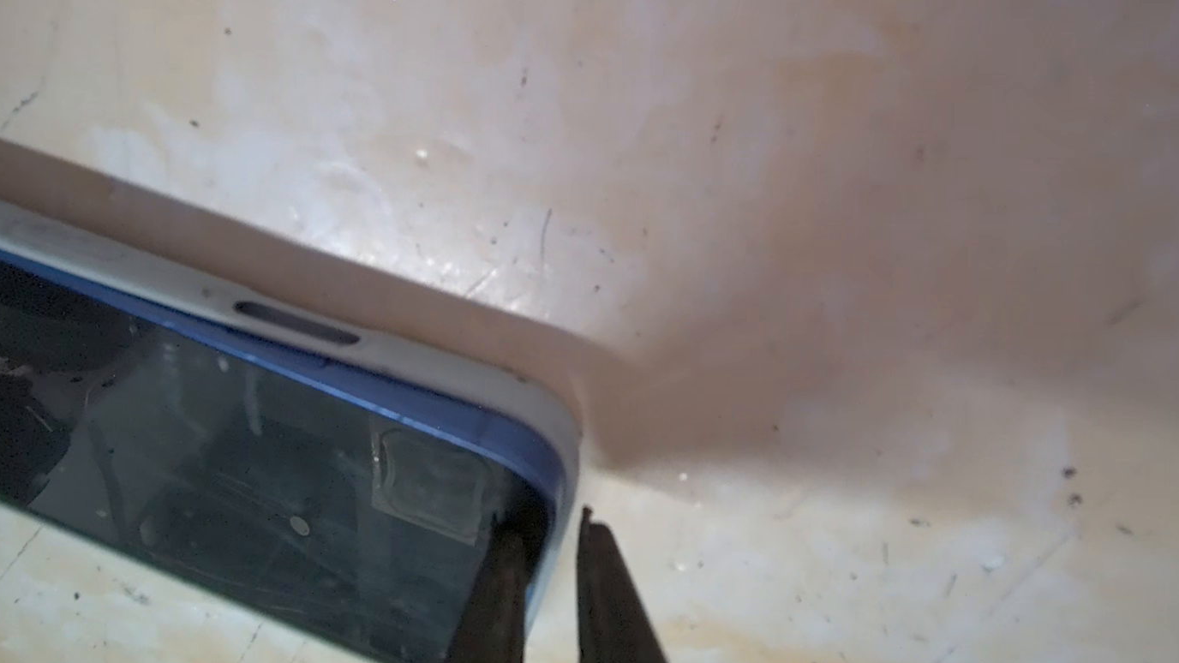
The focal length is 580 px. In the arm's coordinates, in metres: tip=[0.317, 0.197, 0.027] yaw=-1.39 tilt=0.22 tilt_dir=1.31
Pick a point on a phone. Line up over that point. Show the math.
Phone: at (296, 458)
Spot straight below the gripper: (547, 561)
Gap right in the picture ~ -0.043 m
Gap up in the picture ~ 0.013 m
Picture right, in the arm's axes = (cos(yaw), sin(yaw)) = (cos(-1.39), sin(-1.39)) = (0.180, -0.984)
Picture up, in the arm's axes = (-sin(yaw), cos(yaw)) = (0.984, 0.180)
Move = gap right * picture right + gap up * picture up = -0.043 * (0.180, -0.984) + 0.013 * (0.984, 0.180) = (0.005, 0.045) m
Goal = tip + move = (0.317, 0.197) + (0.005, 0.045) = (0.322, 0.242) m
Length of the move = sqrt(0.005**2 + 0.045**2) = 0.045 m
Lined up before the move (within 0.02 m)? 0.045 >= 0.02, so no
